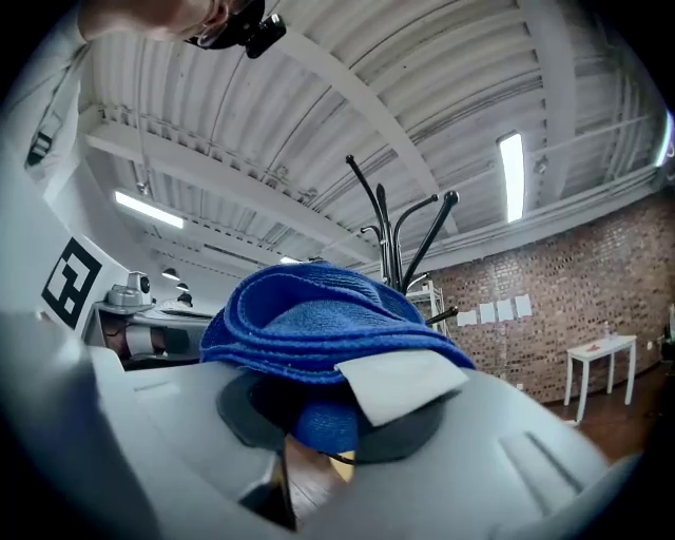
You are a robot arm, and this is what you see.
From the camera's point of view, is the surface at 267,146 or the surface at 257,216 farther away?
the surface at 257,216
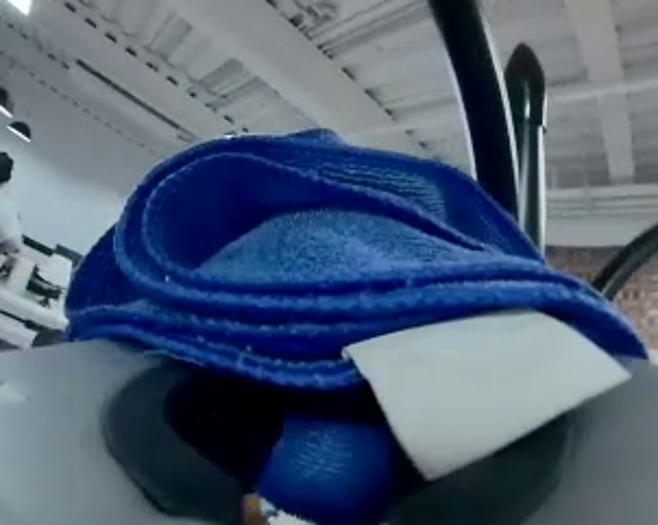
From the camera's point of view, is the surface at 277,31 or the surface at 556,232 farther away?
the surface at 556,232
